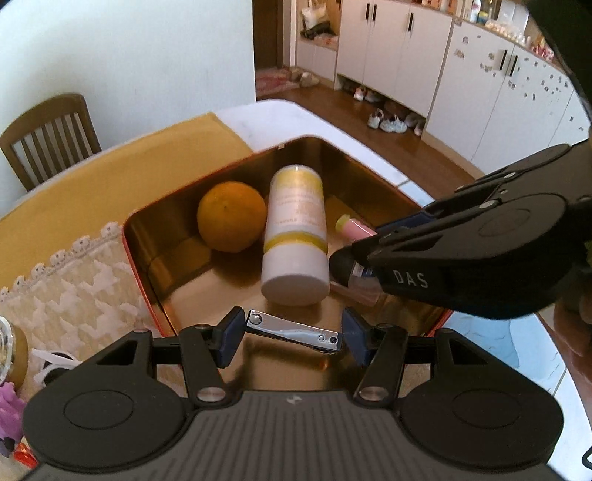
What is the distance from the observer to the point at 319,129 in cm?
36.6

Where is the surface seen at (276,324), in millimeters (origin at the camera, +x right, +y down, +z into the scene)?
(-9, 43, 150)

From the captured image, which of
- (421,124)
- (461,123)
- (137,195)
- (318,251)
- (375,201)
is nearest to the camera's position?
(318,251)

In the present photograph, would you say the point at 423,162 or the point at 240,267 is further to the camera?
the point at 423,162

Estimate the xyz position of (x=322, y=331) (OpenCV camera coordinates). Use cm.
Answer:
(1.6, 4.7, 15.0)

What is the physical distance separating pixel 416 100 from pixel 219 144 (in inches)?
72.02

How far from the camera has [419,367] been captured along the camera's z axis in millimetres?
171

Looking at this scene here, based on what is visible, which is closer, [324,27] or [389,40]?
[389,40]

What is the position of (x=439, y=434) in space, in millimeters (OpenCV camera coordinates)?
(30, 38, 41)

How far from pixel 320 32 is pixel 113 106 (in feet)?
7.513

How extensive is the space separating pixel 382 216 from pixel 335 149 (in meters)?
0.068

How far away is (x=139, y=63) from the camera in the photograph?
713mm

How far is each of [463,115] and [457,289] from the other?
1860mm

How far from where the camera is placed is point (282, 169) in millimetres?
220

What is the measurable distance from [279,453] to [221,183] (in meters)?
0.195

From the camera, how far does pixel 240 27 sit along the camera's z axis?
2.684 feet

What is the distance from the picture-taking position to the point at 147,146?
0.329 meters

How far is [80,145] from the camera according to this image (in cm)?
67.8

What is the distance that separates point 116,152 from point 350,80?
236.6cm

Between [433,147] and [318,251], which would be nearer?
[318,251]

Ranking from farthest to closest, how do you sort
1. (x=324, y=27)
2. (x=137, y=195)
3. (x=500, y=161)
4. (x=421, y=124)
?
1. (x=324, y=27)
2. (x=421, y=124)
3. (x=500, y=161)
4. (x=137, y=195)

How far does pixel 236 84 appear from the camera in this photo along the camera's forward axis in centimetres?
101.3

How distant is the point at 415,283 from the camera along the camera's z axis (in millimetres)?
88
